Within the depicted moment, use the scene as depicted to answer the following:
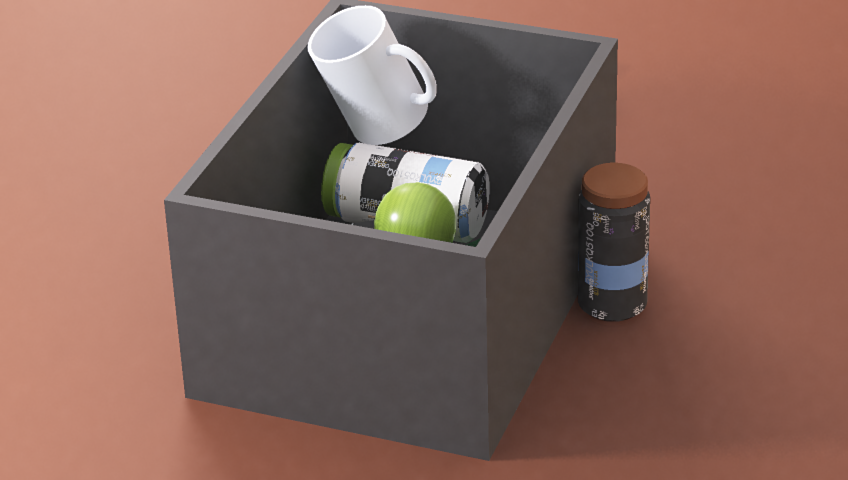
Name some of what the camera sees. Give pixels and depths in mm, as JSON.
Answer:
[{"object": "jar", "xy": [387, 169], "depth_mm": 2277}]

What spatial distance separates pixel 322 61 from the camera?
2.25 meters

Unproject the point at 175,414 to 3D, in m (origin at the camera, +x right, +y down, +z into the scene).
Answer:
(-0.230, 0.162, 2.159)

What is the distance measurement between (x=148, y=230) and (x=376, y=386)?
434 millimetres

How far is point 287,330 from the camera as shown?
6.854 feet

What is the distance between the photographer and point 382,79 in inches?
88.95

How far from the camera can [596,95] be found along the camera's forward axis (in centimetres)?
223.4

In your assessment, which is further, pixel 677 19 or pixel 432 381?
pixel 677 19

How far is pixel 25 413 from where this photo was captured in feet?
7.11

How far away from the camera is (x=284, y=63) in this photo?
2255 mm

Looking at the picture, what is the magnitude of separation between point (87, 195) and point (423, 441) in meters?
0.57

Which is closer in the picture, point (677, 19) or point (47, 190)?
point (47, 190)

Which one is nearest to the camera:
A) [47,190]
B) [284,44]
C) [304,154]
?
[304,154]

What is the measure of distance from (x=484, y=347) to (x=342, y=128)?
0.47 meters

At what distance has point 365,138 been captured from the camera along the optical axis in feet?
7.58

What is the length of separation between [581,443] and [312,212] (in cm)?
43.0

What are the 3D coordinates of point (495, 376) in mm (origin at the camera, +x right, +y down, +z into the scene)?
(63, 121, 2061)

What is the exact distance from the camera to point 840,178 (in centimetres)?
246.3
